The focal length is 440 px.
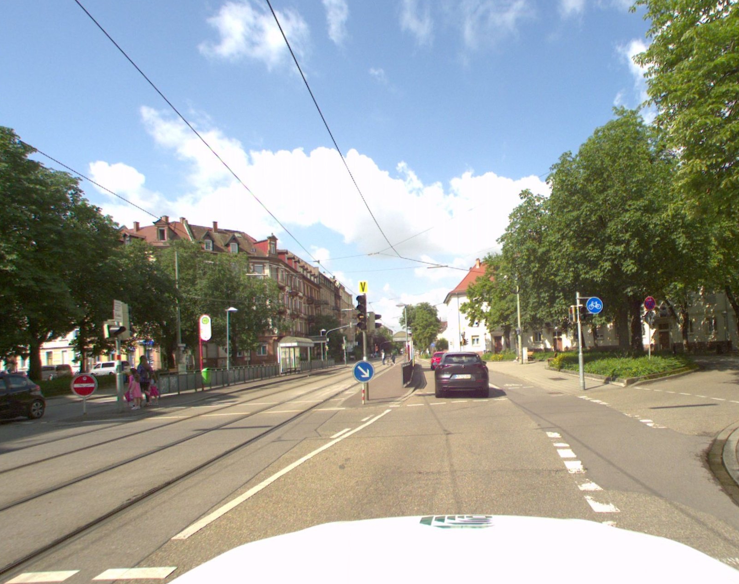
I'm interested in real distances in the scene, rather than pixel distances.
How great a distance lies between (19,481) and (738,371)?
22.6m

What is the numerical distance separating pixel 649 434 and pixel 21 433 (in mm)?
14099

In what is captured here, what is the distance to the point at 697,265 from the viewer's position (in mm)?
18072

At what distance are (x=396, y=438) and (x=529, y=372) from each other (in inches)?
715

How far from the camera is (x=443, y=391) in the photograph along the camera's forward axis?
45.9 feet

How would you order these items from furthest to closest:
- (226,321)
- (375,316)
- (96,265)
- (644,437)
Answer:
(226,321), (96,265), (375,316), (644,437)

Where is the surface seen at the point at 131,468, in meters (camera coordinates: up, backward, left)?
(-2.56, -6.94, 3.38)

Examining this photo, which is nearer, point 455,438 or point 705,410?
point 455,438

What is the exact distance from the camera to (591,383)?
53.5 ft

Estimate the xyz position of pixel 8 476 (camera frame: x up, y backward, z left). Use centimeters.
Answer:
(-263, -705, 498)

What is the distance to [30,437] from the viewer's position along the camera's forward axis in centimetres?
1101

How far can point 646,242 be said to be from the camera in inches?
772

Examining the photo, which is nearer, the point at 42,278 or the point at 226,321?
the point at 42,278

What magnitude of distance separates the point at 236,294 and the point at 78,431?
132 feet

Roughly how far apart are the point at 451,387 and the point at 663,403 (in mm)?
5969

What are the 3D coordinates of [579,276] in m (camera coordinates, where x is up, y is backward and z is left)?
(0.76, -19.39, -9.70)

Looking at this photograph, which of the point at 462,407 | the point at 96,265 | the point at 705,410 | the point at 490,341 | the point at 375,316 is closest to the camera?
the point at 705,410

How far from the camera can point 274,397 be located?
692 inches

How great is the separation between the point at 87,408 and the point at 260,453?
48.7 ft

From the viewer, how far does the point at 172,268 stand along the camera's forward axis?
43.7m

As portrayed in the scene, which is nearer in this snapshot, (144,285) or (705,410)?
(705,410)

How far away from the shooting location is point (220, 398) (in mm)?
18593

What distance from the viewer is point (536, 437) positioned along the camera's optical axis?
274 inches
